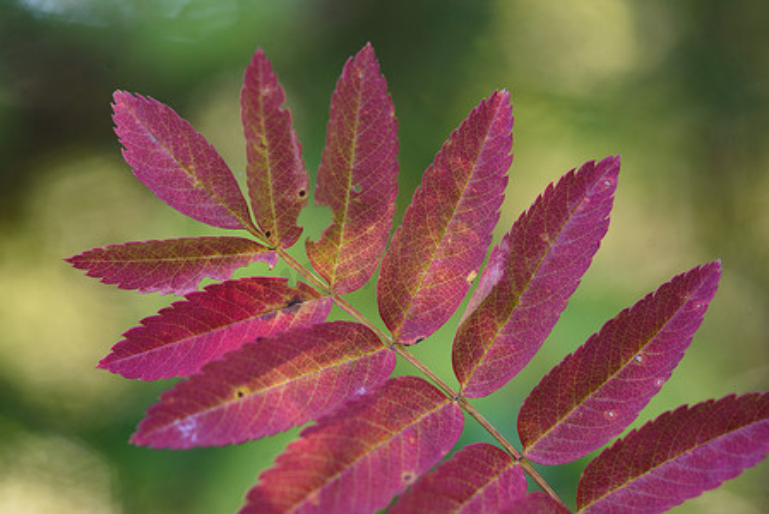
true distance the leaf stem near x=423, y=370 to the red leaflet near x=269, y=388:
2.7 cm
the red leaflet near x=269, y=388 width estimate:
1.3 cm
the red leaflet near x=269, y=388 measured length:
4.0 cm
